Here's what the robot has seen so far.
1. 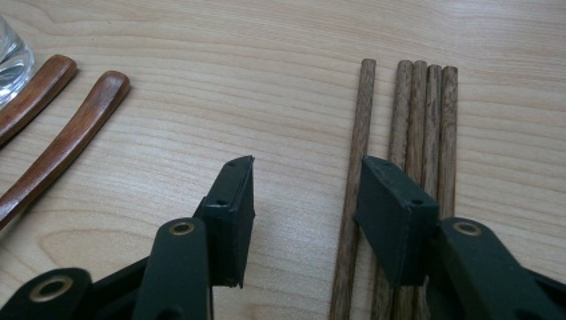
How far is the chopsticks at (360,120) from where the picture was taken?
13.4 centimeters
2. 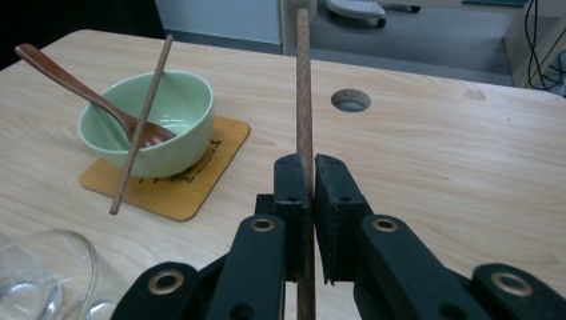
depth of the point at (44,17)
119.5 centimeters
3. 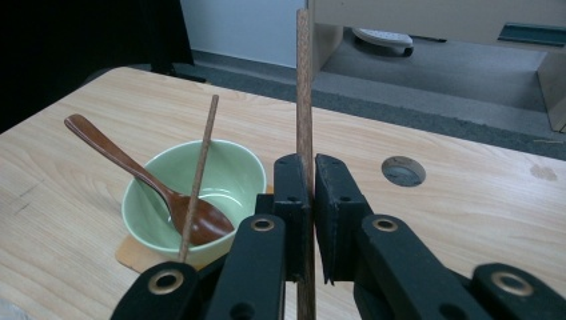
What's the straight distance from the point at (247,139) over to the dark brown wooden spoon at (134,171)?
16.5 centimeters
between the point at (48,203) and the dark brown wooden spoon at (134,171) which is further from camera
The point at (48,203)
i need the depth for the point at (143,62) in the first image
16.2 centimeters
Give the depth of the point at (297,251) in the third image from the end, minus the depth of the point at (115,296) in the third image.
-14.1 centimeters
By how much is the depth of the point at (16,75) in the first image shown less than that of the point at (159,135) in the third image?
25.3 centimeters
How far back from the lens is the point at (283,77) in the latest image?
164.6 centimeters
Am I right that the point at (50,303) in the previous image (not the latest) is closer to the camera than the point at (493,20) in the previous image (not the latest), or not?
Yep
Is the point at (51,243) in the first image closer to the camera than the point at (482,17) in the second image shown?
Yep
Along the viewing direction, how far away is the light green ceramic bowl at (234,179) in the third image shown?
29.7 centimeters
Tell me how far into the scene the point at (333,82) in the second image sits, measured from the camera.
39.7 centimeters
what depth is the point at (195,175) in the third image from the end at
12.8 centimeters
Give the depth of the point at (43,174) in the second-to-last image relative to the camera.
30.9 centimeters
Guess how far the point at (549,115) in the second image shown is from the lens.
33.1 centimeters
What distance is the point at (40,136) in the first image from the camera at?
14.0 centimeters
